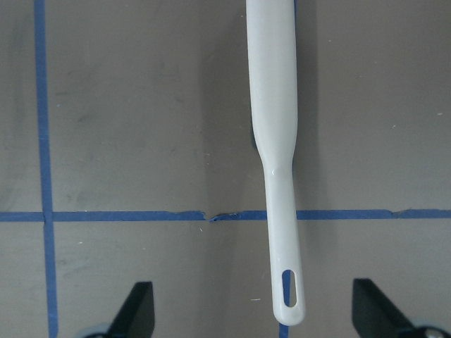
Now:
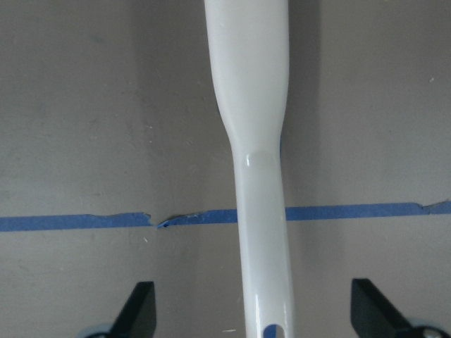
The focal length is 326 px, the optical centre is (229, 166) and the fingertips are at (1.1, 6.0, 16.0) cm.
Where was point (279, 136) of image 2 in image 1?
[291, 162]
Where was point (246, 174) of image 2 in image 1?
[273, 182]
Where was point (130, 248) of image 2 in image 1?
[190, 235]
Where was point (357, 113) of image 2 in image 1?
[343, 147]
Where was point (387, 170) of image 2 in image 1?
[366, 186]
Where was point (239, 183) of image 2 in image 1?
[268, 189]
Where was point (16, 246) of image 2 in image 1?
[115, 231]
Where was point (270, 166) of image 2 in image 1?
[287, 180]
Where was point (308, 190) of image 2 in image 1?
[311, 199]
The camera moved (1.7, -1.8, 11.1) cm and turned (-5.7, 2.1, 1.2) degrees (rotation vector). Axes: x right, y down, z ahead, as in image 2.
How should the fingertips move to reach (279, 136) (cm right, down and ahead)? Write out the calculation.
Same point in image 1: (291, 162)
Lens distortion: small, but there's too little parallax to triangulate reliably
Estimated depth ~ 16.0 cm
Right of the camera = (x - centre x) * depth / focal length = (279 - 229) * 16.0 / 326 = 2.5 cm
Down from the camera = (y - centre y) * depth / focal length = (136 - 166) * 16.0 / 326 = -1.5 cm
From the fingertips = (right, down, depth) - fingertips = (2.5, -1.5, 16.0) - (1.1, 6.0, 16.0) = (1.4, -7.5, 0.0) cm
Is that point where the fingertips would close? no
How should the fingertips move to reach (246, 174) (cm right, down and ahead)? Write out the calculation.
Same point in image 1: (273, 182)
Lens distortion: small
With the camera's turn undone = (273, 182) rotated by (5.7, -2.1, -1.2) degrees = (261, 149)
Disparity in y = 149 - 174 = -25 px
Pixels from centre = 149 - 166 = -17 px
Depth = (focal length * move down - pixels from centre * move ahead) / disparity = (326 * (-1.8) - (-17) * 11.1) / (-25) = (-586.8 - (-188.7)) / (-25) = -398.1 / (-25) = 15.9 cm
Right of the camera = (x - centre x) * depth / focal length = (246 - 229) * 15.9 / 326 = 0.8 cm
Down from the camera = (y - centre y) * depth / focal length = (174 - 166) * 15.9 / 326 = 0.4 cm
From the fingertips = (right, down, depth) - fingertips = (0.8, 0.4, 15.9) - (1.1, 6.0, 16.0) = (-0.3, -5.6, -0.1) cm
Is that point where the fingertips would close? no
